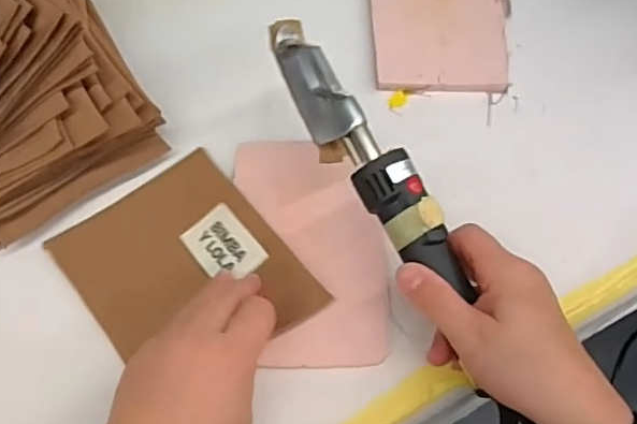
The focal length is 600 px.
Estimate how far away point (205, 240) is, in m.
0.422
